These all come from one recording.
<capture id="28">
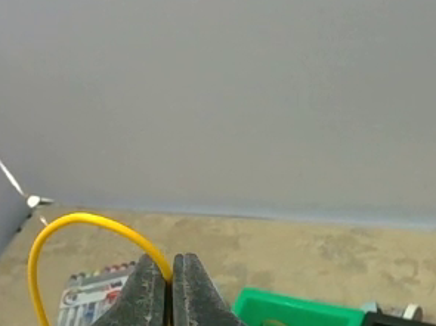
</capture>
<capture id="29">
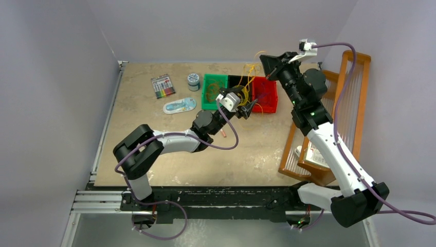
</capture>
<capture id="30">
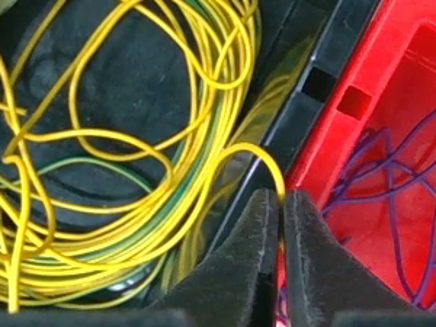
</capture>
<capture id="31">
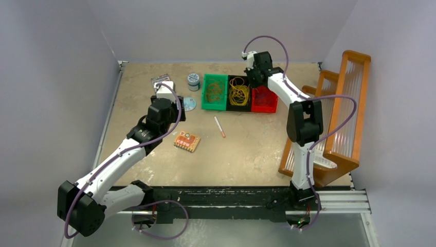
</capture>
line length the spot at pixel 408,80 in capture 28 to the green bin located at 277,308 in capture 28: 23 centimetres
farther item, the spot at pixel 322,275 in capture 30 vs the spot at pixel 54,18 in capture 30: The spot at pixel 54,18 in capture 30
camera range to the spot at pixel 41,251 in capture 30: 23 centimetres
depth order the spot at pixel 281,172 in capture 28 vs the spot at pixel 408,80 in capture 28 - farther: The spot at pixel 281,172 in capture 28
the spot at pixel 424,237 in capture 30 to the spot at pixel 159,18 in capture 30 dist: 13 centimetres
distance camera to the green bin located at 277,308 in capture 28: 57 centimetres
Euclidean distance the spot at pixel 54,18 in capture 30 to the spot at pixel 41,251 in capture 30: 8 centimetres
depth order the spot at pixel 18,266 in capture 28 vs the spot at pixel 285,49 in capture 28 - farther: The spot at pixel 18,266 in capture 28
